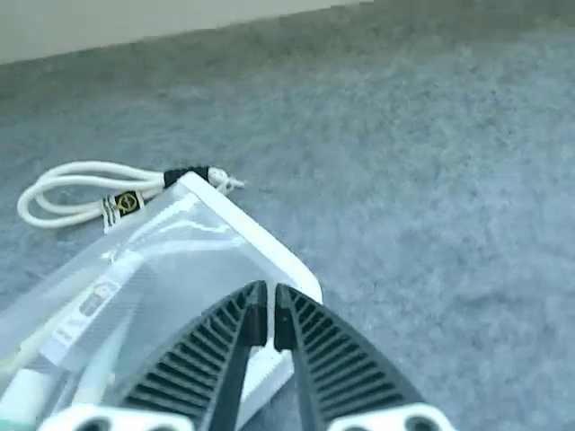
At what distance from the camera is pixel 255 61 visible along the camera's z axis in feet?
1.221

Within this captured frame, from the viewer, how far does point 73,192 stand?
29.5 centimetres

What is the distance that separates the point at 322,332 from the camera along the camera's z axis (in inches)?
4.05

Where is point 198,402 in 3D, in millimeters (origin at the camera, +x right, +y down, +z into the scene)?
(-19, 36, 79)

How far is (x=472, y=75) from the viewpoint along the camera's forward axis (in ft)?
0.990

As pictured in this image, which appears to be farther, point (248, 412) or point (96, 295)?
point (96, 295)

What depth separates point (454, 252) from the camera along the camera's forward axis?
0.692ft

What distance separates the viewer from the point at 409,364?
0.592 ft

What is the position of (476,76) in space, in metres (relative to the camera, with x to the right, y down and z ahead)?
(0.132, -0.103, 0.300)

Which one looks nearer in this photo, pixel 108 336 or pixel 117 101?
pixel 108 336

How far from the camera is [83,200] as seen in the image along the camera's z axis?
28.8 centimetres

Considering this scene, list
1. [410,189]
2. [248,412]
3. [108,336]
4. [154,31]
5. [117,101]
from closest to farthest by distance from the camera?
[248,412]
[108,336]
[410,189]
[117,101]
[154,31]

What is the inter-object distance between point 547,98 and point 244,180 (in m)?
0.210

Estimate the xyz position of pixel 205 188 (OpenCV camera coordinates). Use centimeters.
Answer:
(-5.3, -1.6, 23.1)

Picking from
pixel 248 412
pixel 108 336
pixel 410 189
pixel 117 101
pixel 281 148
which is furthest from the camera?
pixel 117 101

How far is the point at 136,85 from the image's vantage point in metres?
0.381

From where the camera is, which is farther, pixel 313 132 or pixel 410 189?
pixel 313 132

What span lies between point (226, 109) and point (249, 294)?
0.239 metres

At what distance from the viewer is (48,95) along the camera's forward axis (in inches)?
15.70

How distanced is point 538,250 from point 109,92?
0.372 metres

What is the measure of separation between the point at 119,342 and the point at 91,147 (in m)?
0.189

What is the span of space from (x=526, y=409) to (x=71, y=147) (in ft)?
1.154

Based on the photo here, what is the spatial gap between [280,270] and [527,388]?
4.55 inches
